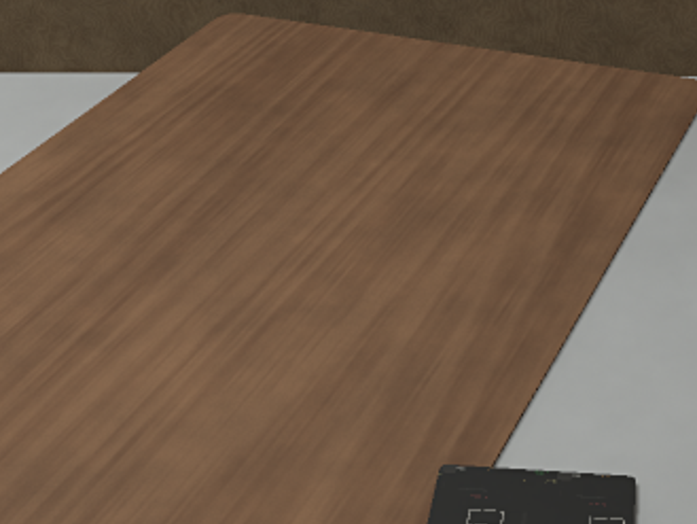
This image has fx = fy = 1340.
[request] camera to the card at (x=532, y=516) distance pls
[m]
[reply] 0.560
[request] Estimate how far from the lens the spot at (x=617, y=476) is. [m]
[reply] 0.574
[request] Compared to the spot at (x=507, y=499), how much farther from the lens is the spot at (x=513, y=312)? [m]
[reply] 0.112
[request] What is the distance between the camera and the spot at (x=7, y=357)? [m]
[reply] 0.690
[request] camera to the spot at (x=615, y=459) distance pls
[m]
[reply] 0.587
